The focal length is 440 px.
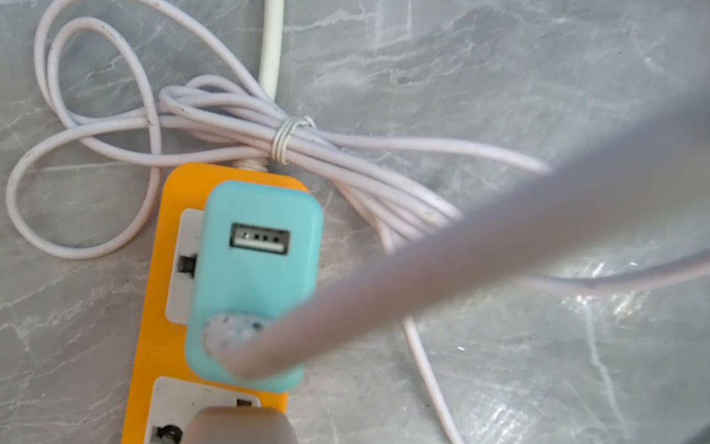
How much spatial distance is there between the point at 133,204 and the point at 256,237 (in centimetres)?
9.5

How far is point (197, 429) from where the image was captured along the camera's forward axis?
86mm

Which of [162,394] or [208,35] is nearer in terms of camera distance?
[162,394]

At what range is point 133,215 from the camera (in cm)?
16.2

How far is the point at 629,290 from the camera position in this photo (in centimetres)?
18.6

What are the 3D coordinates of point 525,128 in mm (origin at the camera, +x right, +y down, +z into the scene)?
(58, -32, 186)

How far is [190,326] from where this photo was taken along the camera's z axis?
0.093 meters

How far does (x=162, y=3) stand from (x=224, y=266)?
0.129m

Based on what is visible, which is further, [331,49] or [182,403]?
[331,49]

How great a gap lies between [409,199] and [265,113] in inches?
2.28

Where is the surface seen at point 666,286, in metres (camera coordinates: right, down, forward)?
(0.102, 0.021, 0.188)

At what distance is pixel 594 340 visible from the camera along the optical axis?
0.599ft

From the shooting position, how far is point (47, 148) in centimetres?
13.7

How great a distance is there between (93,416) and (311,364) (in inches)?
3.40

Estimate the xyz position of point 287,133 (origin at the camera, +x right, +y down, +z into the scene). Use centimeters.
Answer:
(-2.5, -2.9, 15.7)

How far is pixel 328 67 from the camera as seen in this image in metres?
0.178

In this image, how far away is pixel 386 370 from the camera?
0.559 ft

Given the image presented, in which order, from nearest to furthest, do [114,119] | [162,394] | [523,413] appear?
[162,394]
[114,119]
[523,413]

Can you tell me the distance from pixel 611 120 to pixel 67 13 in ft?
0.709

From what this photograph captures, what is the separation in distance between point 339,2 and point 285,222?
0.387 ft

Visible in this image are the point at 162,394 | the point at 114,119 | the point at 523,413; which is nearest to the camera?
the point at 162,394

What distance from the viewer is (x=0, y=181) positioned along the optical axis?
154 millimetres
